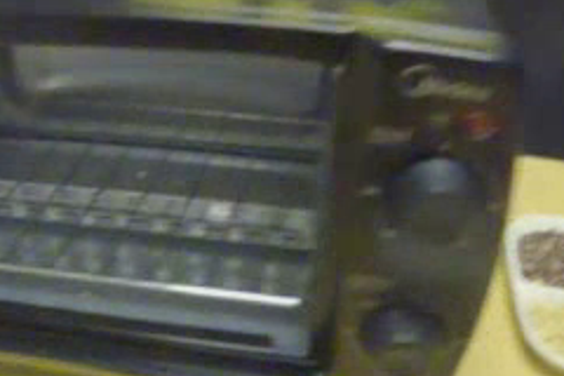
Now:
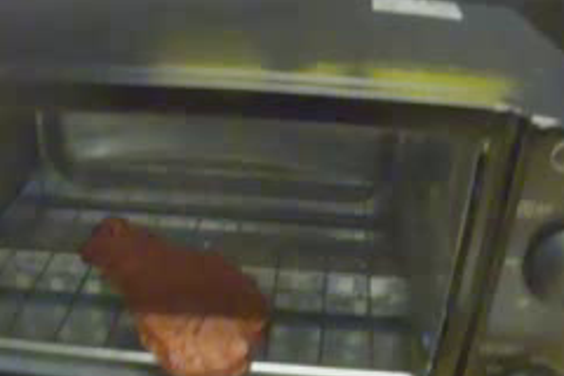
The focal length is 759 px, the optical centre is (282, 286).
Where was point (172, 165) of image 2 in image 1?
[119, 100]
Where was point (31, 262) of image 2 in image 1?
out of view
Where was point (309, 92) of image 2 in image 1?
[160, 19]
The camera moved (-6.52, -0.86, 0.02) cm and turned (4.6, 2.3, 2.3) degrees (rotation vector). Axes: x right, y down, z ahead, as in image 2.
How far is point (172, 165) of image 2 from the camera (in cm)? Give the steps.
In image 1: (119, 100)
Lens distortion: too large to triangulate
Estimated depth ≈ 51.8 cm
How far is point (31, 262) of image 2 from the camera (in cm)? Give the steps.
In image 1: out of view, so can't triangulate
Estimated depth ≈ 41.1 cm
